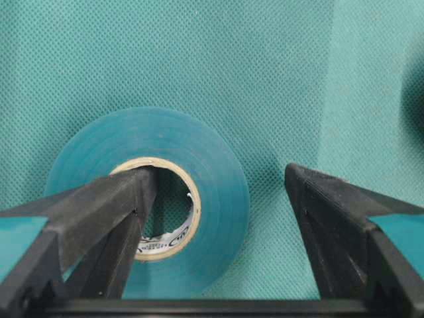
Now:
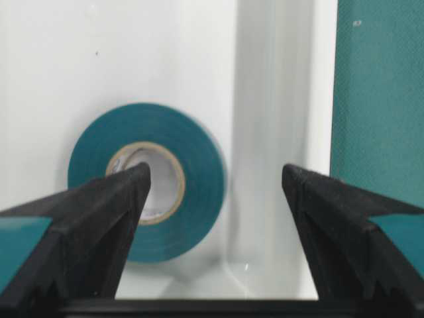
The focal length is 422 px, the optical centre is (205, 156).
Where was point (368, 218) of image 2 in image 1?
on the gripper
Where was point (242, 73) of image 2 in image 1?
out of view
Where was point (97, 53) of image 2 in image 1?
out of view
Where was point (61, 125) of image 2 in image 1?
out of view
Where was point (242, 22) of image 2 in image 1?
out of view
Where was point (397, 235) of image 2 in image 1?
on the gripper
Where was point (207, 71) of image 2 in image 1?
out of view
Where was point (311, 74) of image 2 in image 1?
out of view
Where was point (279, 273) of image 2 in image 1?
out of view
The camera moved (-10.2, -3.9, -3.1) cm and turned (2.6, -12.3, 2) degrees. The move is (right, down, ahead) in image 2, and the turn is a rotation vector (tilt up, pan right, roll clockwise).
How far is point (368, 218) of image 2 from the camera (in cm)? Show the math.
Match in image 1: it moves with the camera, so can't triangulate
Depth by eye ≈ 10.0 cm
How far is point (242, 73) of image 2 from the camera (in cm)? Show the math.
Match in image 1: out of view, so can't triangulate
Depth by eye ≈ 19.7 cm
